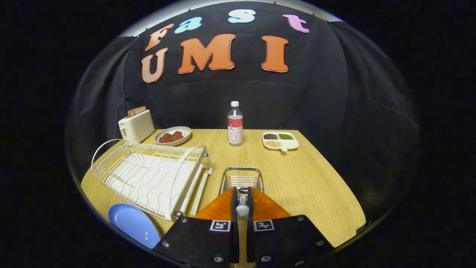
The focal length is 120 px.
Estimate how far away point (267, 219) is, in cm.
7.4
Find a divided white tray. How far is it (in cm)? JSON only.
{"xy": [290, 144], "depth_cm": 45.0}
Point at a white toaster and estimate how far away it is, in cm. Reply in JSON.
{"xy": [141, 127], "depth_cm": 46.7}
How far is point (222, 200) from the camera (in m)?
0.108
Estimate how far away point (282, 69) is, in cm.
51.9
